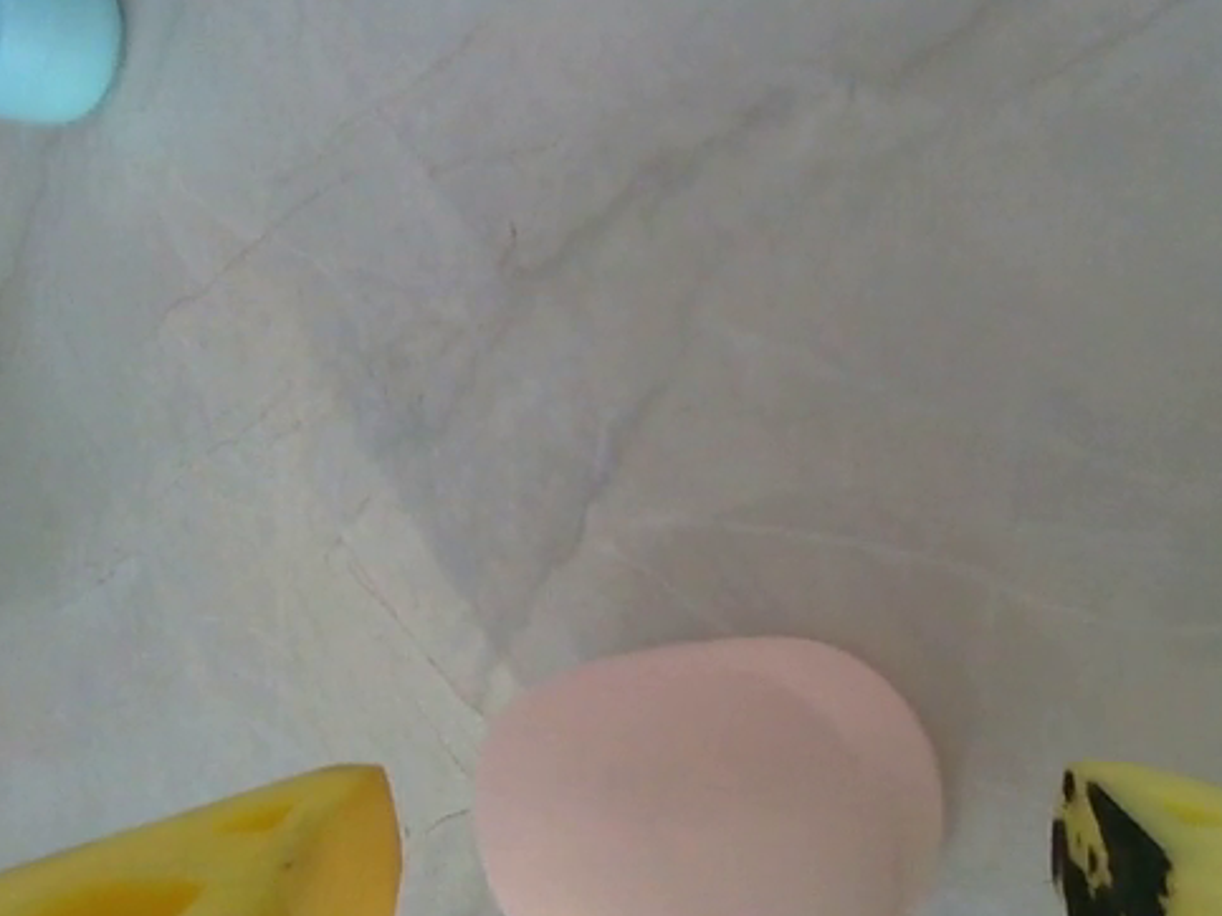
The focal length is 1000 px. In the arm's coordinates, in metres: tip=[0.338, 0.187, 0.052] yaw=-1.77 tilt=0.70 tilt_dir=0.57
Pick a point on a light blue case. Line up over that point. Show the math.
Light blue case: pixel (13, 6)
Spot straight below the gripper: (861, 730)
Error right in the image ≈ -0.165 m
Error up in the image ≈ 0.123 m
Image right, in the arm's axes = (cos(yaw), sin(yaw)) = (cos(-1.77), sin(-1.77)) = (-0.198, -0.980)
Image up, in the arm's axes = (-sin(yaw), cos(yaw)) = (0.980, -0.198)
Move = error right × image right + error up × image up = -0.165 × (-0.198, -0.980) + 0.123 × (0.980, -0.198) = (0.153, 0.137) m
New position = tip + move = (0.338, 0.187) + (0.153, 0.137) = (0.491, 0.324) m
Distance to move = √(0.153² + 0.137²) = 0.205 m
Lined up already (within 0.02 m)? 0.205 ≥ 0.02, so no
